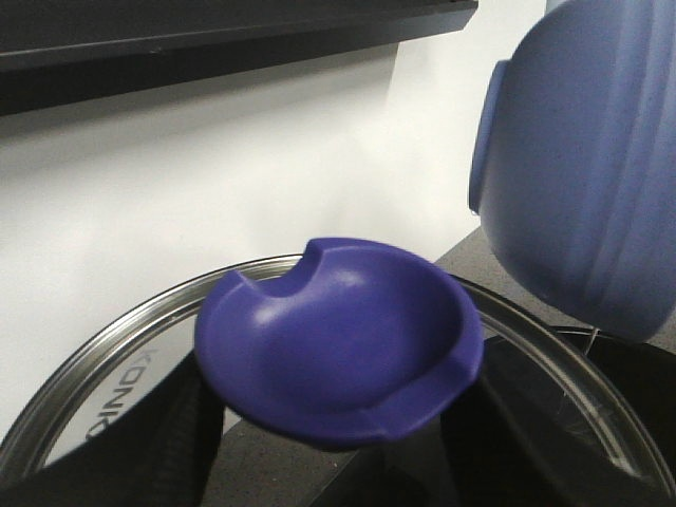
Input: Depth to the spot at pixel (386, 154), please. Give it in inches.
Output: 20.5 in
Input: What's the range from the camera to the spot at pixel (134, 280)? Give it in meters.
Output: 0.328 m
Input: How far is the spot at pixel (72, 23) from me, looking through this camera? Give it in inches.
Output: 8.4 in
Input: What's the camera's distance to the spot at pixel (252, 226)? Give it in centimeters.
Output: 40.0 cm
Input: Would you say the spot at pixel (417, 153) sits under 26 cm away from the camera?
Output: nope
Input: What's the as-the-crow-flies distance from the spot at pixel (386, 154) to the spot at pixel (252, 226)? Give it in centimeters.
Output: 18.1 cm
